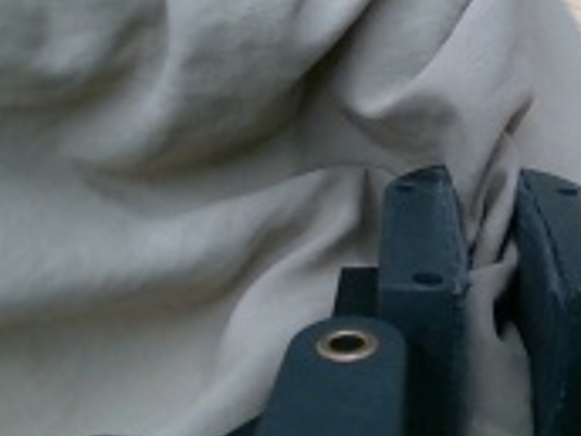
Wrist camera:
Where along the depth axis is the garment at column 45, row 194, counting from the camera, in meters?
0.135 m from the camera.

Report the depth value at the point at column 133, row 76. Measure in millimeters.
145 mm from the camera.

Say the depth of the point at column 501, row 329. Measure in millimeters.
Roughly 93 mm from the viewpoint.

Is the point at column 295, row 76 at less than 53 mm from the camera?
no

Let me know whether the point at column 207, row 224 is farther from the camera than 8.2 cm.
yes

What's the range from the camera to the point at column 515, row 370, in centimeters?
8.9 cm, roughly.

